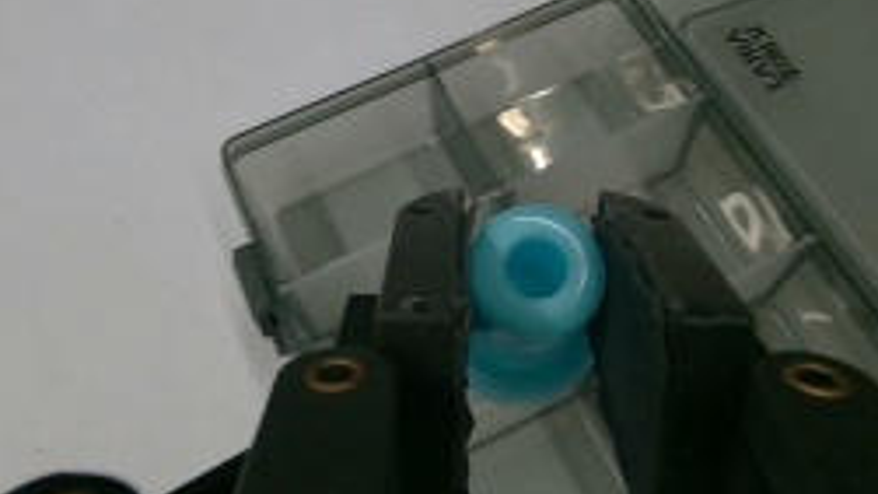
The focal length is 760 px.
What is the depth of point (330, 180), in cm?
24.7
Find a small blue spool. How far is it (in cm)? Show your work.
Position in the image: (533, 250)
Edges: (536, 204), (536, 397)
Apparent size = 397 - 204 = 193 px
Physical size ≈ 2.5 cm
Distance from the camera = focal length * physical size / apparent size = 760 * 2.5 / 193 = 9.8 cm
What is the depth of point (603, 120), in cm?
25.3
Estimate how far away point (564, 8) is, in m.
0.229
